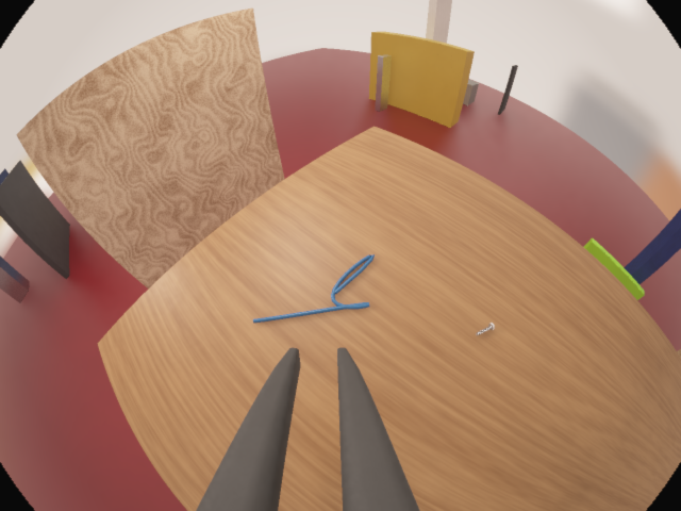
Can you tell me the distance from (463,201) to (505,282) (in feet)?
0.407

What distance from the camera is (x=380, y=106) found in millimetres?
1880

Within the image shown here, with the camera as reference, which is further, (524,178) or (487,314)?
(524,178)

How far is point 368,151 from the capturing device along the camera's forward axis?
36.1 centimetres

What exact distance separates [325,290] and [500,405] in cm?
20.0

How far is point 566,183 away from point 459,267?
2287 mm

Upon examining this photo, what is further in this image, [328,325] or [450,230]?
[450,230]

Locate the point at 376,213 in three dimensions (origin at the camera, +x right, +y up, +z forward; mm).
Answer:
(42, 49, 286)

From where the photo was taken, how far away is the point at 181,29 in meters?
0.276

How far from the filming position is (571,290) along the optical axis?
0.217m

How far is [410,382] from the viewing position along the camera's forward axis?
18.1 cm

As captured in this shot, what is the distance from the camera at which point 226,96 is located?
18.59 inches

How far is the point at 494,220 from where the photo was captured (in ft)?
0.916

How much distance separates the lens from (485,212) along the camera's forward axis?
0.943 ft

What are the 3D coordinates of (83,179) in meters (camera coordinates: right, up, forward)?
(-0.533, 0.158, 0.296)

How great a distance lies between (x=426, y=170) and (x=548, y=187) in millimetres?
1861

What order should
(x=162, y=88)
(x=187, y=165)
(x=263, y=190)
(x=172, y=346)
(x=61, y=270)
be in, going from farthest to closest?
(x=61, y=270), (x=263, y=190), (x=187, y=165), (x=162, y=88), (x=172, y=346)

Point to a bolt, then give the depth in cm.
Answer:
[488,328], 19.8 cm
